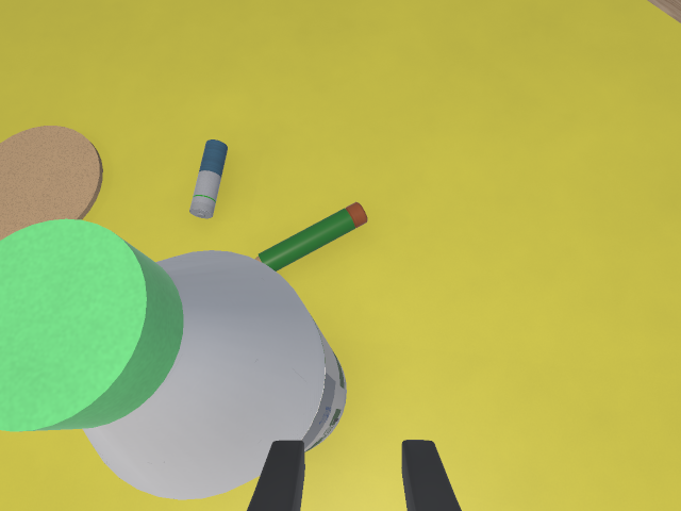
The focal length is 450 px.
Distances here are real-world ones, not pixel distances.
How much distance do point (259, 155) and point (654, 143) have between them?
9.96 inches

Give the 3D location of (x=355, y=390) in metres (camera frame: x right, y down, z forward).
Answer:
(0.008, 0.073, 0.243)

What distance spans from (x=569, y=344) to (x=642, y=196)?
0.105 m

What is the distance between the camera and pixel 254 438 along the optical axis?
100 mm

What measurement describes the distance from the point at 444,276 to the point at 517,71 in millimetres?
158

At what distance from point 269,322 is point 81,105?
0.304 meters

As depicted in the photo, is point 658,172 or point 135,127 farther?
point 135,127

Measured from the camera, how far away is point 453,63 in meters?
0.313

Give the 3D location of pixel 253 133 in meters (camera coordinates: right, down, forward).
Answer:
(-0.059, -0.083, 0.304)

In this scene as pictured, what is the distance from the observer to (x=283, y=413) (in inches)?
4.12

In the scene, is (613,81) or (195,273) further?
(613,81)

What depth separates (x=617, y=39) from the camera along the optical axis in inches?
12.20

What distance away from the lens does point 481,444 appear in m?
0.230

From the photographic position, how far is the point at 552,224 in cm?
26.7

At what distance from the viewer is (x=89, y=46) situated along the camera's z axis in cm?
34.2

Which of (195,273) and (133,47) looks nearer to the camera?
(195,273)

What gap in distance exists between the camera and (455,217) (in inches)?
10.75

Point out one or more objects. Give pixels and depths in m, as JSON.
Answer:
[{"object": "marker", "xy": [314, 237], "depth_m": 0.260}, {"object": "bottle", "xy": [125, 342], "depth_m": 0.060}, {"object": "coaster", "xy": [47, 177], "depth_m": 0.299}, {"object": "battery", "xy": [209, 179], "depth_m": 0.279}]
